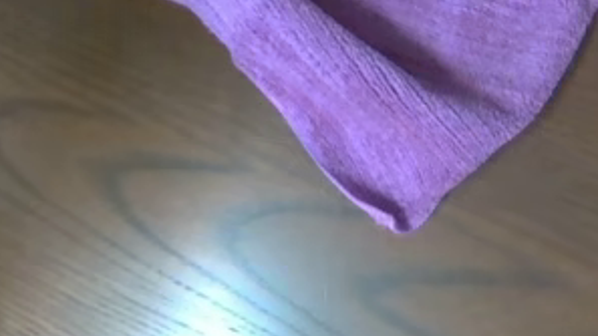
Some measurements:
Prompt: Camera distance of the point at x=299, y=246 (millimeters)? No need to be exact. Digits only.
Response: 404

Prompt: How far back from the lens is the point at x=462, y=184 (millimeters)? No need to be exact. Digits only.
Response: 377

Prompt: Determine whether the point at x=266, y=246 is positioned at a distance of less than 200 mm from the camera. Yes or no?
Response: no

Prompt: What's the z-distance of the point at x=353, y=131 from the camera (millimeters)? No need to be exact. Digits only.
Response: 387

